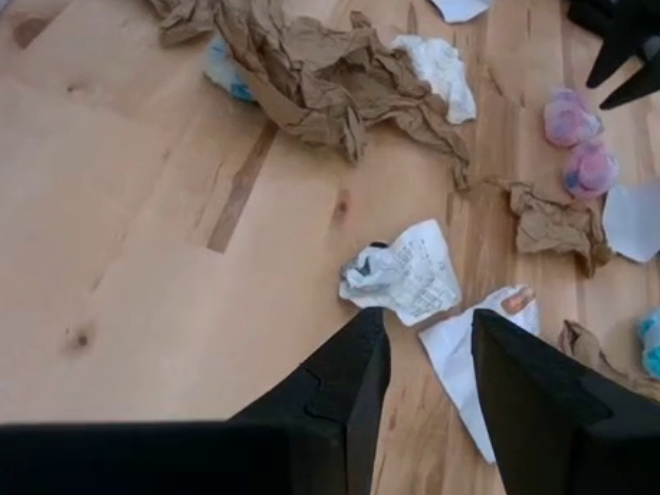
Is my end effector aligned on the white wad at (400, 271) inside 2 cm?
No

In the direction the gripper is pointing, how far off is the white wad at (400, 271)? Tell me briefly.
Approx. 13.8 cm.

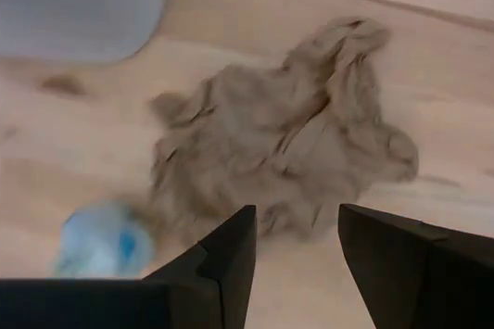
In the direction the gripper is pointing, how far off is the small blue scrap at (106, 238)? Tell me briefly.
Approx. 3.2 cm.

